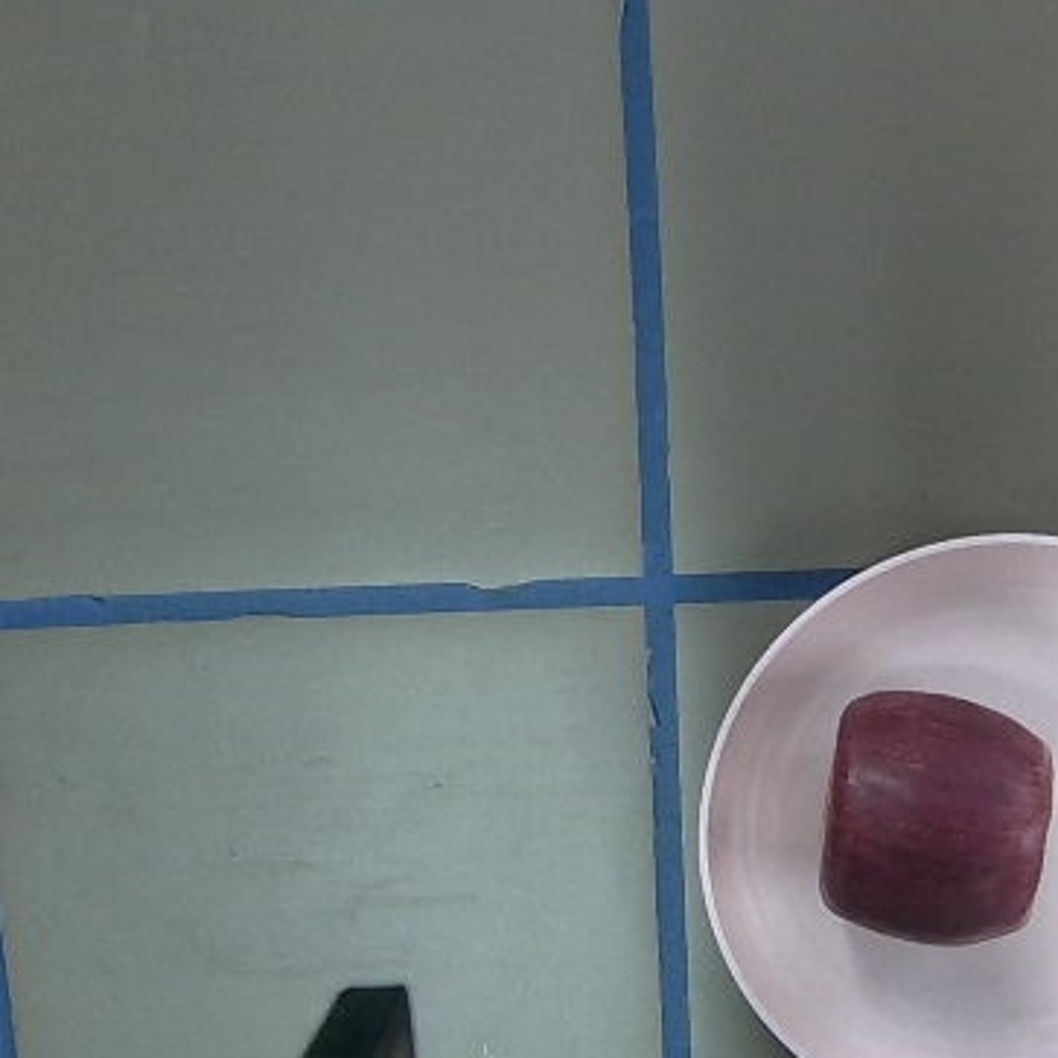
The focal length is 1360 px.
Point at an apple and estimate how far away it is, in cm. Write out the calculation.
Position in the image: (934, 820)
Endpoints: (918, 942), (956, 697)
Apparent size = √((956 − 918)² + (942 − 697)²) = 248 px
True size ≈ 7.3 cm
Distance = focal length × true size / apparent size = 1360 × 7.3 / 248 = 40.0 cm
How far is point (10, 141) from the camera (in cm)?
44.0
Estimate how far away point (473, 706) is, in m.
0.466
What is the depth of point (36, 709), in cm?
46.8
